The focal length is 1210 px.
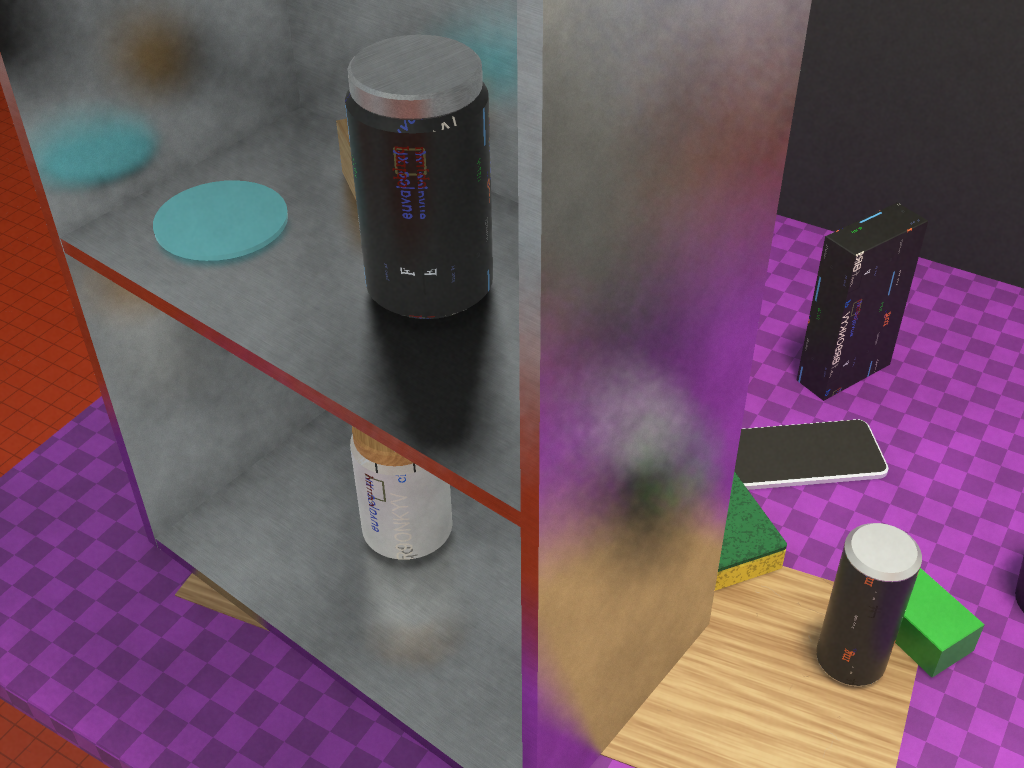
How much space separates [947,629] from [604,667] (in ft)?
0.955

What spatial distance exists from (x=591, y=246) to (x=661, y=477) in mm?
235

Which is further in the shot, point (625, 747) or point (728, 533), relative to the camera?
point (728, 533)

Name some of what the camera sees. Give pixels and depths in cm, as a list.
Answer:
- jar (422, 174): 66.7 cm
- coaster (220, 220): 81.8 cm

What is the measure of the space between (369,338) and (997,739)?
0.550 metres

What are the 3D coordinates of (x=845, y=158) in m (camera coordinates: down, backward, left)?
(-0.243, -1.301, -0.360)

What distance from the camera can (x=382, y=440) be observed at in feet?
2.224

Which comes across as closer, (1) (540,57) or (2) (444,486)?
(1) (540,57)

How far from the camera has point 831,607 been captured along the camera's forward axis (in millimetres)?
888

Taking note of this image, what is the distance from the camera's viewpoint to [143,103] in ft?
2.687

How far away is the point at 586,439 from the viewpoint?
62.2 cm

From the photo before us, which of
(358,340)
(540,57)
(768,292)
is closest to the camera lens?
(540,57)

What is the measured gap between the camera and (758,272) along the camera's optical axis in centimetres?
71.7

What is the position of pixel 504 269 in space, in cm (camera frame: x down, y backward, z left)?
(-7.4, -78.1, 0.5)

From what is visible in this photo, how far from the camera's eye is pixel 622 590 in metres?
0.764

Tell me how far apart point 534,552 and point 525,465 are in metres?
0.062

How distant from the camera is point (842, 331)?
3.609 feet

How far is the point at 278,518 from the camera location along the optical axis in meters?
1.033
